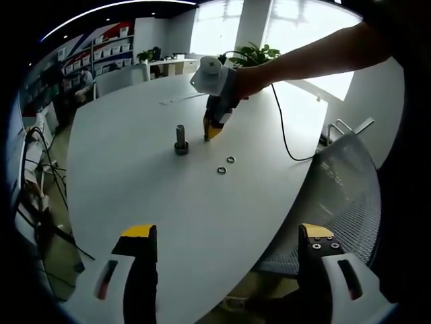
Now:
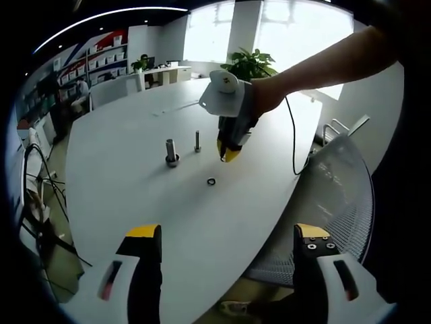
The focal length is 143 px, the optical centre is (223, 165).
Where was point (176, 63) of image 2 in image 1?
[183, 55]
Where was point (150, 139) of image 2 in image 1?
[157, 126]
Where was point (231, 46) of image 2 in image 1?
[239, 41]
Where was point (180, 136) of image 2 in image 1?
[189, 125]
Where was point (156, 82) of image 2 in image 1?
[162, 74]
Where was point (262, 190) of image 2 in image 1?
[272, 182]
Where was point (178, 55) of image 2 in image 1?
[184, 48]
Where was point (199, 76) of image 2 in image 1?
hidden
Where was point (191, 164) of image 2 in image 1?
[201, 152]
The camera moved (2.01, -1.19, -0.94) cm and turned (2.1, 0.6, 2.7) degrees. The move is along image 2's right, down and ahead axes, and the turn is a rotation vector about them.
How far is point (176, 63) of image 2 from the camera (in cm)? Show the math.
Same point in image 1: (183, 55)
Lens distortion: too large to triangulate
Depth ≈ 282.9 cm
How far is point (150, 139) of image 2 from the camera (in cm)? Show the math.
Same point in image 1: (157, 126)
Lens distortion: too large to triangulate
Depth ≈ 40.6 cm
